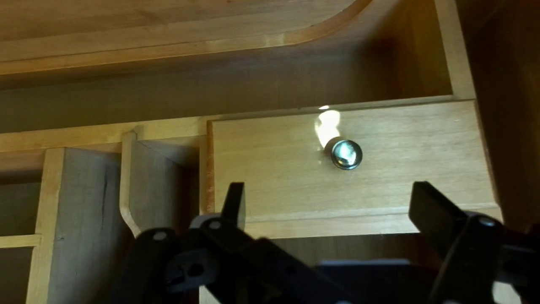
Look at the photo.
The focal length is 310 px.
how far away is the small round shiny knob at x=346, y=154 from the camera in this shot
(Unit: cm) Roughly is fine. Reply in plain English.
The range from the camera to the small round shiny knob at x=346, y=154 is 22 cm.

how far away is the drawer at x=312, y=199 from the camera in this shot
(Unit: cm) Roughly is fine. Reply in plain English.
The range from the camera to the drawer at x=312, y=199 is 23 cm.

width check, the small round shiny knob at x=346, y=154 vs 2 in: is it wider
no

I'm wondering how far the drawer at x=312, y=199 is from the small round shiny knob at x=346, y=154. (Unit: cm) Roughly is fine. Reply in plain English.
The drawer at x=312, y=199 lies at a distance from the small round shiny knob at x=346, y=154 of about 4 cm.

